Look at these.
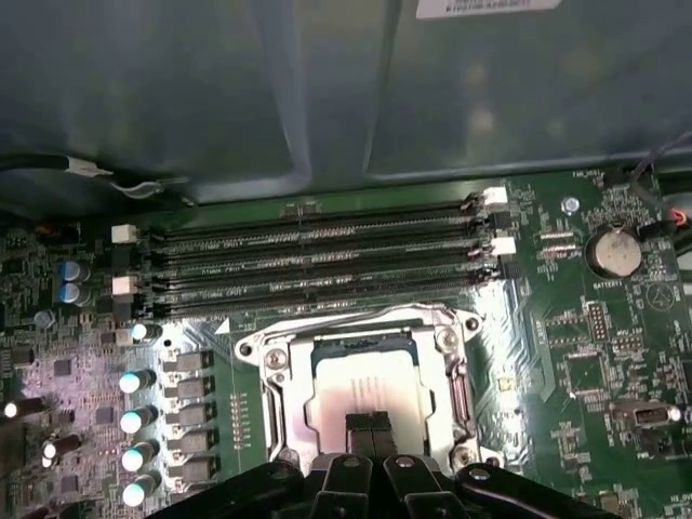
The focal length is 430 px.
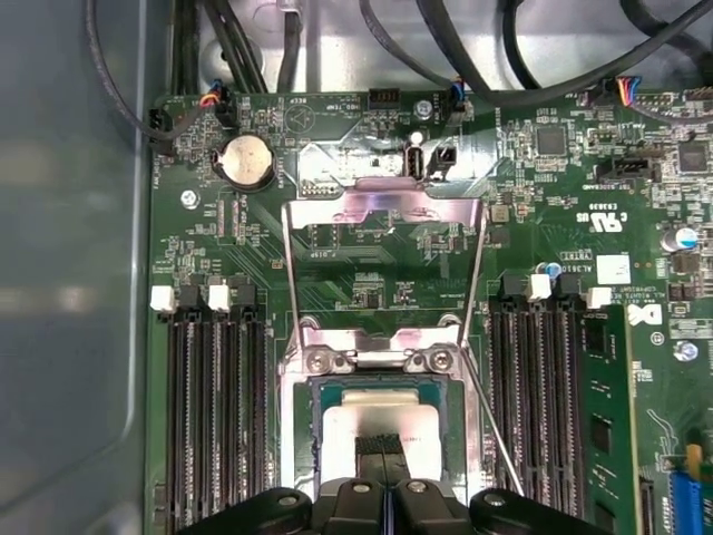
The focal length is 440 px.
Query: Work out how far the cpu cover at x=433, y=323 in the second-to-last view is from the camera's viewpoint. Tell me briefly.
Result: 17.6cm from the camera.
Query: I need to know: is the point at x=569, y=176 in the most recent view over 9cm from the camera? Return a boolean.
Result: True
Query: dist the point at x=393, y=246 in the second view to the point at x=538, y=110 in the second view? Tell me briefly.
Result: It's about 8.3cm.
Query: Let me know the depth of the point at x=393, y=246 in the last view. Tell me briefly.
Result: Roughly 17.6cm from the viewpoint.
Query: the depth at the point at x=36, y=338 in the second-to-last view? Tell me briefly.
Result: 17.5cm.
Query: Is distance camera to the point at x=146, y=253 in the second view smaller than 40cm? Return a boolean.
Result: True
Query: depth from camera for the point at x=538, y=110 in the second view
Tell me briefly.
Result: Maybe 18.1cm.
